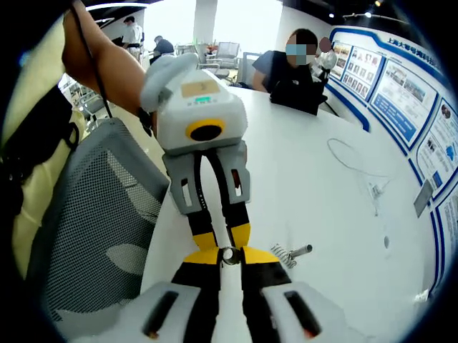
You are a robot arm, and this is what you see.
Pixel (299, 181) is 0.000 m above the table.
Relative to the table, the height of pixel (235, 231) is 0.099 m.
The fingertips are 0.106 m off the table.
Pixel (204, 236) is 0.097 m above the table.
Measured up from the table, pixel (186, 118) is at 0.193 m.
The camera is 0.242 m above the table.
